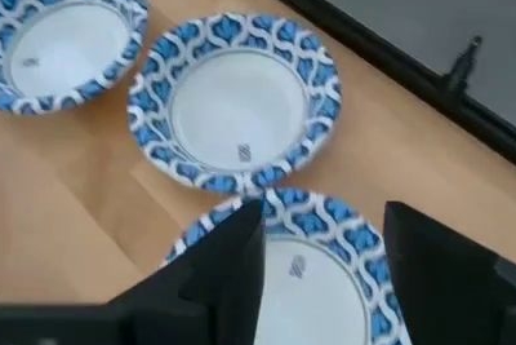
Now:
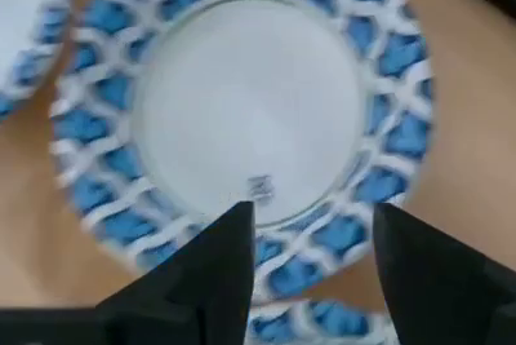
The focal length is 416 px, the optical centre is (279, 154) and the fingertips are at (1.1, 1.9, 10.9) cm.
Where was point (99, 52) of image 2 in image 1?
[158, 66]
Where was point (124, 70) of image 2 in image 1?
[168, 80]
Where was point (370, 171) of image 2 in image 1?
[309, 129]
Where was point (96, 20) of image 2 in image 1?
[159, 48]
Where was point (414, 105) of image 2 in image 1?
[331, 95]
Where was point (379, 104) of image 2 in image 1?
[313, 100]
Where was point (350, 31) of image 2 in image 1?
[299, 67]
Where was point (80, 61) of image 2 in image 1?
[146, 68]
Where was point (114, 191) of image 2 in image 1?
[161, 137]
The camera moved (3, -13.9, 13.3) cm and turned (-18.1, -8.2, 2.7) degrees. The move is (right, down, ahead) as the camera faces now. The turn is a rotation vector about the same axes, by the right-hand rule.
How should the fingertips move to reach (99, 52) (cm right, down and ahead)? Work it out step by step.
In image 1: (158, 66)
Lens distortion: small
Without the rotation = (158, 66) rotated by (18.1, 8.2, -2.7) degrees = (202, -75)
Shift in y = -75 - 52 = -127 px
Pixels from centre = -75 - 154 = -229 px
Depth = (focal length * move down - pixels from centre * move ahead) / shift = (416 * (-13.9) - (-229) * 13.3) / (-127) = (-5782.4 - (-3045.7)) / (-127) = -2736.7 / (-127) = 21.5 cm
Right of the camera = (x - centre x) * depth / focal length = (99 - 279) * 21.5 / 416 = -9.3 cm
Down from the camera = (y - centre y) * depth / focal length = (52 - 154) * 21.5 / 416 = -5.3 cm
Offset = (right, down, depth) - fingertips = (-9.3, -5.3, 21.5) - (1.1, 1.9, 10.9) = (-10.4, -7.2, 10.6) cm
Between the fingers? no
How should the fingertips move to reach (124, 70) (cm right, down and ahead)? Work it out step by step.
In image 1: (168, 80)
Lens distortion: small
Without the rotation = (168, 80) rotated by (18.1, 8.2, -2.7) degrees = (215, -60)
Shift in y = -60 - 70 = -130 px
Pixels from centre = -60 - 154 = -214 px
Depth = (focal length * move down - pixels from centre * move ahead) / shift = (416 * (-13.9) - (-214) * 13.3) / (-130) = (-5782.4 - (-2846.2)) / (-130) = -2936.2 / (-130) = 22.6 cm
Right of the camera = (x - centre x) * depth / focal length = (124 - 279) * 22.6 / 416 = -8.4 cm
Down from the camera = (y - centre y) * depth / focal length = (70 - 154) * 22.6 / 416 = -4.6 cm
Offset = (right, down, depth) - fingertips = (-8.4, -4.6, 22.6) - (1.1, 1.9, 10.9) = (-9.5, -6.5, 11.7) cm
Between the fingers? no
